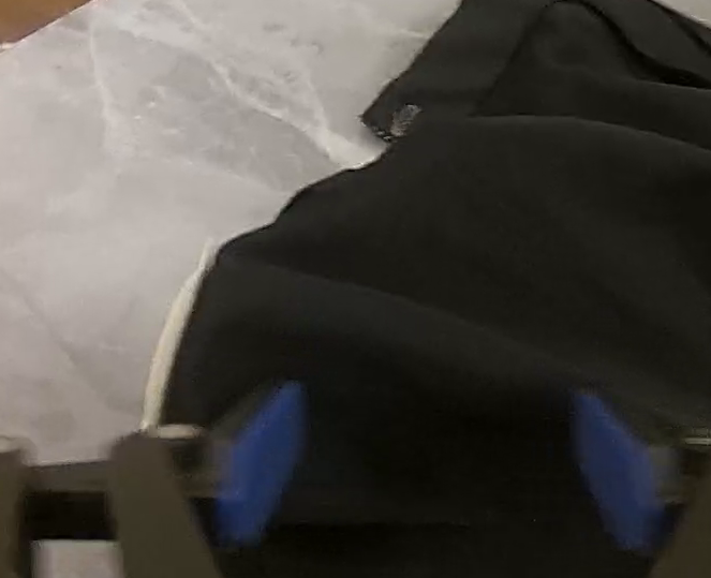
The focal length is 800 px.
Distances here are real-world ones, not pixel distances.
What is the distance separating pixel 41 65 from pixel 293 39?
4.64 inches

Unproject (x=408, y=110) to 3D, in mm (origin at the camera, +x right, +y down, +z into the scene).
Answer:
(21, -74, 329)

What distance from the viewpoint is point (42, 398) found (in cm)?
22.6

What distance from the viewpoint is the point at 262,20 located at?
1.212 feet

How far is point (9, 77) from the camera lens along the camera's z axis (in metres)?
0.31

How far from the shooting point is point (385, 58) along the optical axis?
364 millimetres

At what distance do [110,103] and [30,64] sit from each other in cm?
4.7

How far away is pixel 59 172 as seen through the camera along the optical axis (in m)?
0.28

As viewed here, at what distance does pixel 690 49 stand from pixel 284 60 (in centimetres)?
19.6

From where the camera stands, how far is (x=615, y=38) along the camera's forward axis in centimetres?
35.4

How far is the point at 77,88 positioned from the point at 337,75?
11.4cm

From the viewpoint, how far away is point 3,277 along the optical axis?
25.0 centimetres

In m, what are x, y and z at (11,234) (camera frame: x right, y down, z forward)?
(-0.120, -0.017, 0.262)

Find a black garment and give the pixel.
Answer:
[648, 226]

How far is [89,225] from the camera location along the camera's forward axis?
271mm
